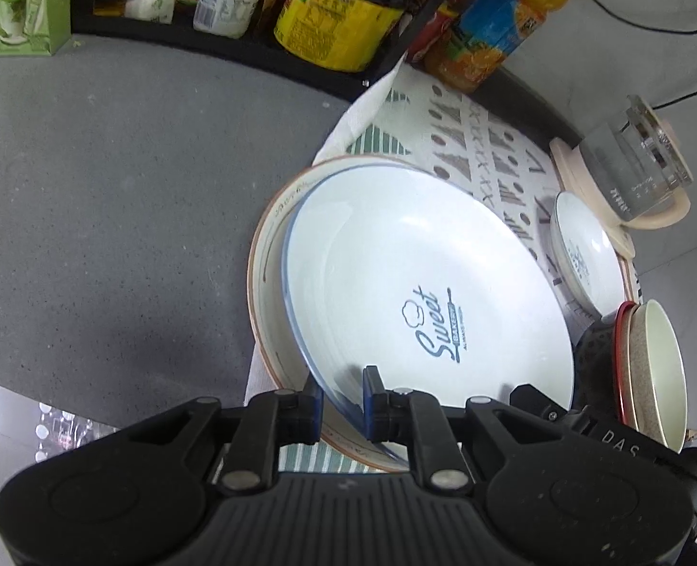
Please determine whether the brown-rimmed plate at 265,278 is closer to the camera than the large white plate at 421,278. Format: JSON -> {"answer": true}
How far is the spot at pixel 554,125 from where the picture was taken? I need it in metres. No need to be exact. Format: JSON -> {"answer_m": 0.47}
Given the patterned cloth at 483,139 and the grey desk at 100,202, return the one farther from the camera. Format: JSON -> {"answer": "patterned cloth"}
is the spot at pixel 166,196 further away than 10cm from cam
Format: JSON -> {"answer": true}
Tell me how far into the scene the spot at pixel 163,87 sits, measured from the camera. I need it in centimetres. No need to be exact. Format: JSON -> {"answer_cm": 22}
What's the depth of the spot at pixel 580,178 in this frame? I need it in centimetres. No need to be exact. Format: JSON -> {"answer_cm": 41}
